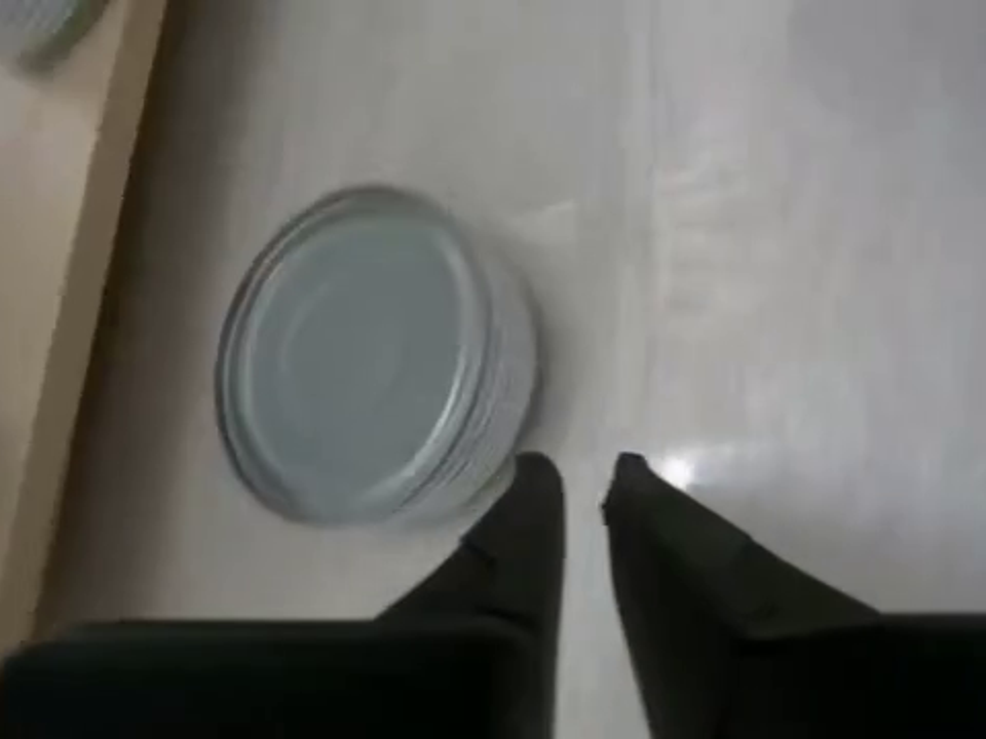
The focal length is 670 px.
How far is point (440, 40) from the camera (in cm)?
22.4
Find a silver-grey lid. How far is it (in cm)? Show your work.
Location: (356, 321)
Endpoints: (306, 519), (396, 190)
Size in the image = sqrt((396 - 306)**2 + (519 - 190)**2) = 341 px
Actual size ~ 8.8 cm
Depth = focal length * actual size / size in the image = 670 * 8.8 / 341 = 17.3 cm
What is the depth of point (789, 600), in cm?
6.0
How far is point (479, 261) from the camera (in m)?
0.167
